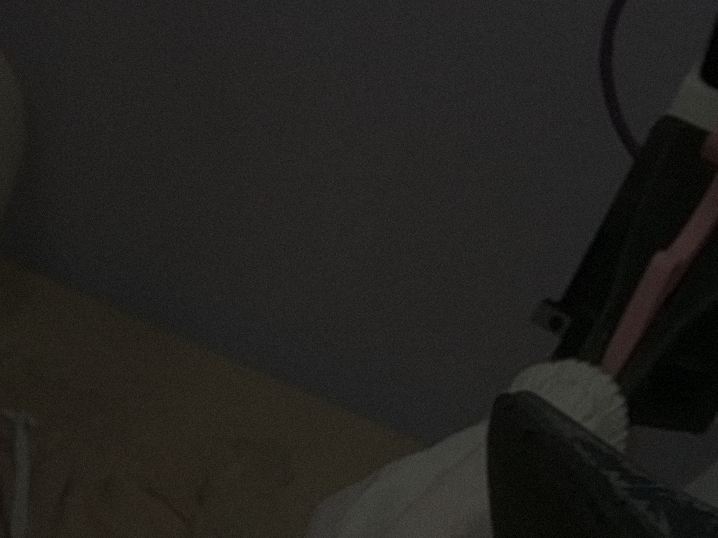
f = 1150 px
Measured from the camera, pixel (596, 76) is 0.89 m away.
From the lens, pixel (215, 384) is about 1.03 m away.
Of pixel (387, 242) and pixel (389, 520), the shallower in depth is pixel (389, 520).
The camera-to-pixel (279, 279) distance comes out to 1.07 m.
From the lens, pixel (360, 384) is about 1.09 m away.
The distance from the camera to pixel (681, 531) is 0.10 m.
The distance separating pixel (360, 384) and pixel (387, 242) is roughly 0.15 m.
